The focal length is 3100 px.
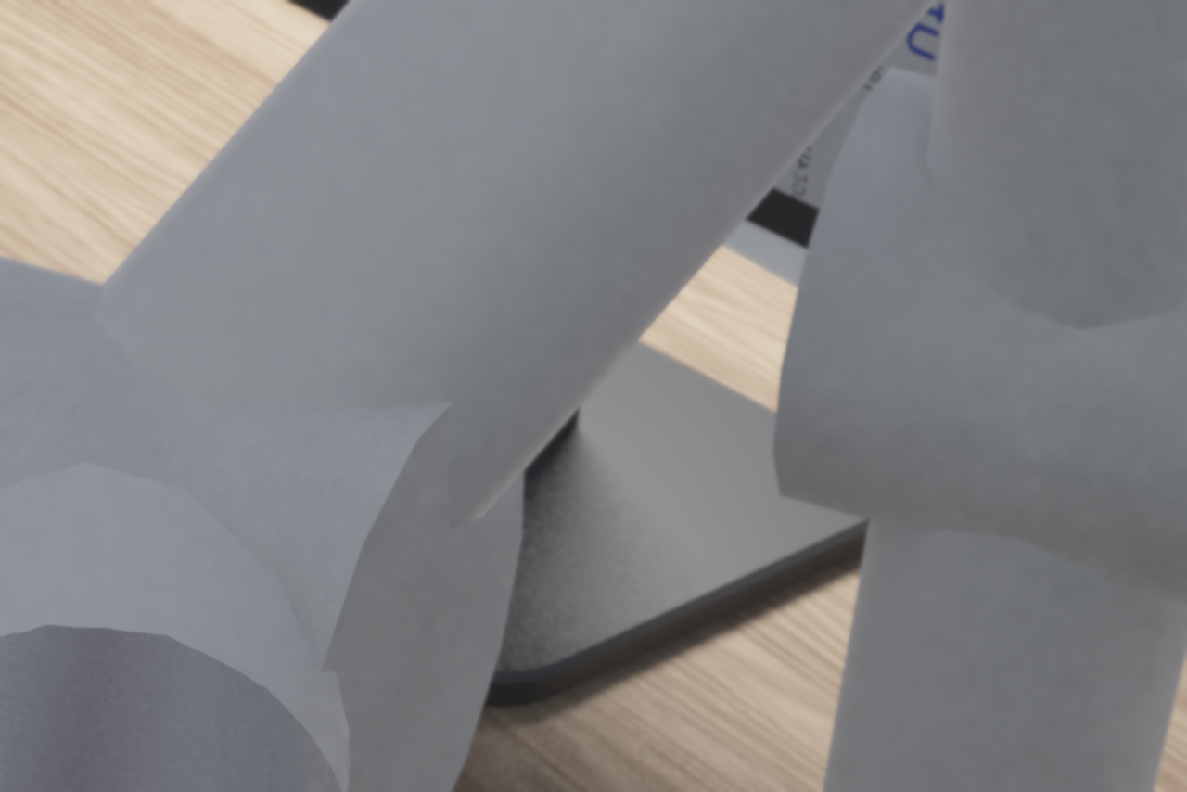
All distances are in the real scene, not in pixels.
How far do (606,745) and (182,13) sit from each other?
1.537ft

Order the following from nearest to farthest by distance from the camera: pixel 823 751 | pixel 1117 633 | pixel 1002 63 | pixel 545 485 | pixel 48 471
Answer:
pixel 48 471
pixel 1002 63
pixel 1117 633
pixel 823 751
pixel 545 485

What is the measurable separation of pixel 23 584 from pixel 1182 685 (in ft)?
1.508

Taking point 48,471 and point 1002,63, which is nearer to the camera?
point 48,471

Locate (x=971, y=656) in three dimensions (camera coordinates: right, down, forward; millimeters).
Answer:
(66, 45, 541)

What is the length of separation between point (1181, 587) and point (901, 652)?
0.055 m

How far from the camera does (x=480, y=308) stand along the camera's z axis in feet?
1.334

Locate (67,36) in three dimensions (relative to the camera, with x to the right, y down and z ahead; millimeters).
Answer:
(-183, -125, 1076)

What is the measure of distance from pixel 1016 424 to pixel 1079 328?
1.9 centimetres

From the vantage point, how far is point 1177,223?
0.491 meters

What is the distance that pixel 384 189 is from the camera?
1.327 ft

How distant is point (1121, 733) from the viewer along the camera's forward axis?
54.9 cm

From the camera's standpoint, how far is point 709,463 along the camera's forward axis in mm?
829

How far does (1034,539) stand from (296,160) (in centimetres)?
17.1

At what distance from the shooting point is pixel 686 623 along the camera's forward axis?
76.4 centimetres

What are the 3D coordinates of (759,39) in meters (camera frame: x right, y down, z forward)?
(0.022, -0.047, 0.408)

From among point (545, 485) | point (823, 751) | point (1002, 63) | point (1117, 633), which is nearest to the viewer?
point (1002, 63)

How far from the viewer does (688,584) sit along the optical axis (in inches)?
30.37

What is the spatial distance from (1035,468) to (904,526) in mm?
35

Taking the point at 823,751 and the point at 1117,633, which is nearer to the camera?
the point at 1117,633

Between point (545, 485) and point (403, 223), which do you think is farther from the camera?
point (545, 485)

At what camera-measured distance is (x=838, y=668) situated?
2.504 feet

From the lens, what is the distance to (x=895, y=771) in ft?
1.833
